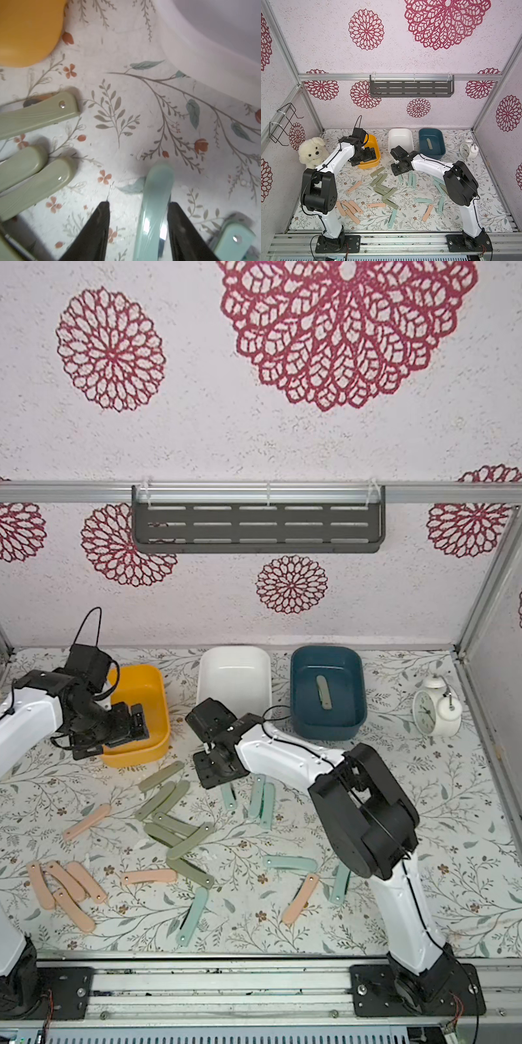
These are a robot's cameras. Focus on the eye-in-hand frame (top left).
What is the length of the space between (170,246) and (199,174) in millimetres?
66

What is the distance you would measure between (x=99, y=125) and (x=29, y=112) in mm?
59

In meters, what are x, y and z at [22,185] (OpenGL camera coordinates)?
(-0.094, -0.045, -0.134)

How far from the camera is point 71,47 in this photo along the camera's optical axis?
0.131m

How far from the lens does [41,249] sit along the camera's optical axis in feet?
0.482

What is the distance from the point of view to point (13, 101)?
5.57 inches

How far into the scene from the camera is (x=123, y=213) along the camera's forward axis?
134 mm

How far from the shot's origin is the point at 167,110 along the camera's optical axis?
0.124 metres

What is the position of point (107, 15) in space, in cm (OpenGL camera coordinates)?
(-1.9, 9.3, -12.6)

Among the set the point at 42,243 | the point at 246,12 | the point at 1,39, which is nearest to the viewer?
the point at 1,39

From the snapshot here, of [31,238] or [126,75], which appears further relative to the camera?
[31,238]

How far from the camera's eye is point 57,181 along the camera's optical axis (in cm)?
12.9

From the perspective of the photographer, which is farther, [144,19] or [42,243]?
[42,243]

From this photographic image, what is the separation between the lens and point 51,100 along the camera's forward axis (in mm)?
127

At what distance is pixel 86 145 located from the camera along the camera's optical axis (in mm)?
135

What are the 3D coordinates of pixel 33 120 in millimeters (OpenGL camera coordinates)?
(-83, 8, -130)

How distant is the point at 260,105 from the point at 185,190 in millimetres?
89

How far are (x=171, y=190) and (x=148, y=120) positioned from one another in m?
0.061

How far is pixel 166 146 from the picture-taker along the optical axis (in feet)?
0.414

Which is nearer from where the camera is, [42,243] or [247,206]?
[247,206]

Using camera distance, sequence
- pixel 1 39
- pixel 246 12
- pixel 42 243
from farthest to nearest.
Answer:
pixel 42 243, pixel 246 12, pixel 1 39

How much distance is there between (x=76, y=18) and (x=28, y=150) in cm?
11.4

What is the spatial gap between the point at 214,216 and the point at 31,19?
19.1 cm
